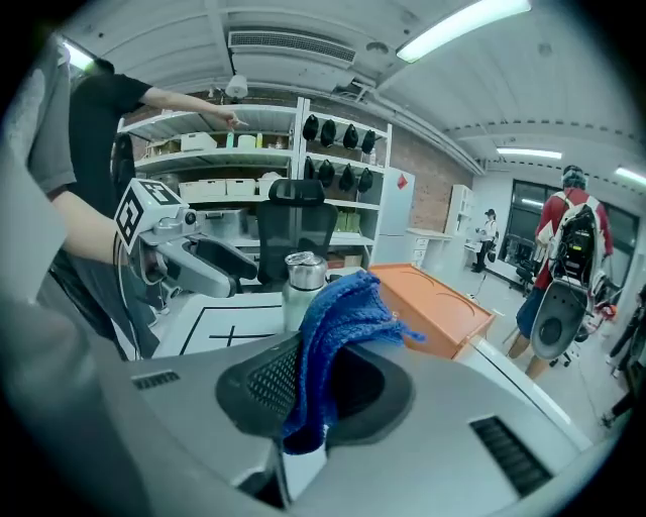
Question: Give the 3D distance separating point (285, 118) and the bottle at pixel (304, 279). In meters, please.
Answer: 1.807

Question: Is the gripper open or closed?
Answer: Closed on the cloth

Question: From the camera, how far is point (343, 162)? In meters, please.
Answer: 1.383

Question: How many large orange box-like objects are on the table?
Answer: There is one large orange box-like object on the table.

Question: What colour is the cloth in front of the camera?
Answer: Blue

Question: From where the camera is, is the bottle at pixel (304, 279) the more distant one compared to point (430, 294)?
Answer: No.

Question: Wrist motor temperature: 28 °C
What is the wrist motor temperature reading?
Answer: 28 °C

